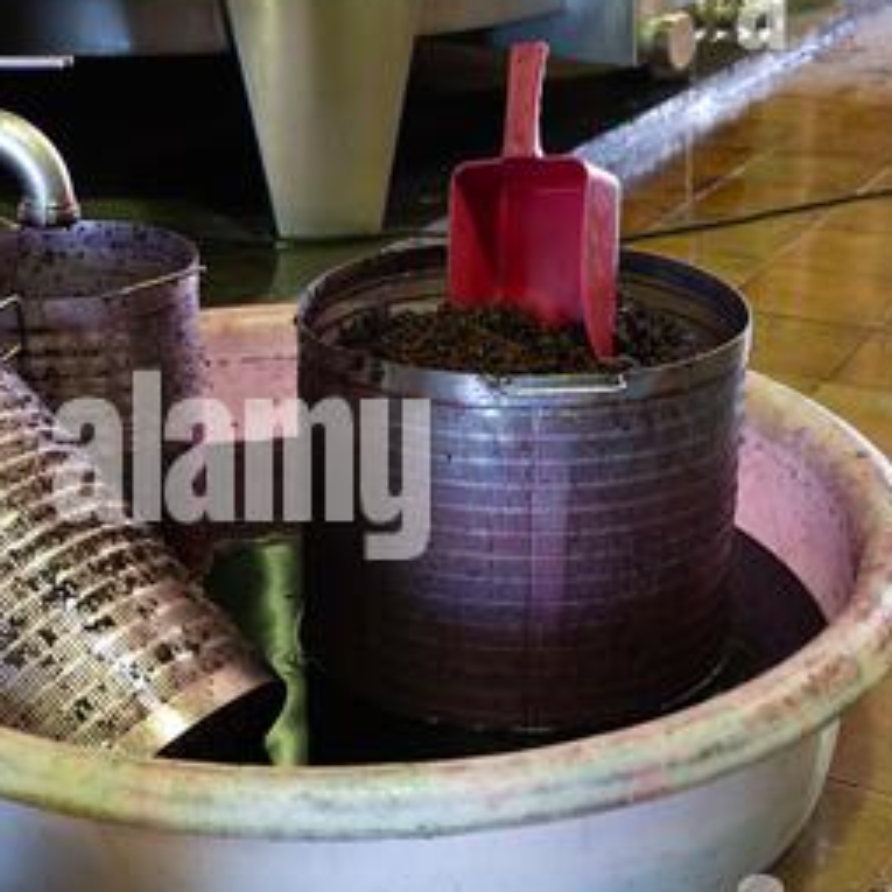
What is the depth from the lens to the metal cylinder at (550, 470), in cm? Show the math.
Edges: (437, 244), (437, 724)
Actual size across the line of sight ~ 26.6 cm
Size in the image = 724 - 244 = 480 px
Focal length ~ 1760 px
Distance from the camera = focal length * actual size / size in the image = 1760 * 26.6 / 480 = 97.5 cm
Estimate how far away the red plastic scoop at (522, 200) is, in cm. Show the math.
Edges: (538, 41), (538, 319)
Actual size across the line of sight ~ 16.6 cm
Size in the image = 319 - 41 = 278 px
Distance from the camera = focal length * actual size / size in the image = 1760 * 16.6 / 278 = 105.1 cm
